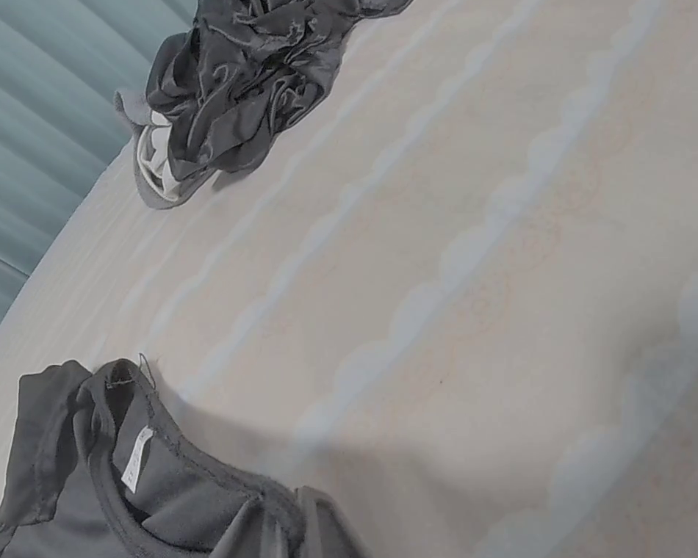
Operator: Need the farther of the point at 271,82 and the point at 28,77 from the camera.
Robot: the point at 28,77
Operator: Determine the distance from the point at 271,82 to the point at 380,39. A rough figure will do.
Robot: 10 centimeters
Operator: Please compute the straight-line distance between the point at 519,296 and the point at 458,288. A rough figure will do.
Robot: 2 centimeters
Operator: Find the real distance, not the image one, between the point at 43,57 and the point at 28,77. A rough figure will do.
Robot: 9 centimeters
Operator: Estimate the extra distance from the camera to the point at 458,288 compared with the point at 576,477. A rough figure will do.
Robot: 5 centimeters
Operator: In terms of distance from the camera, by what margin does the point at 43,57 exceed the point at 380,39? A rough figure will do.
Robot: 66 centimeters
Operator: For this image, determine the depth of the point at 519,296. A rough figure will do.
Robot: 12 centimeters
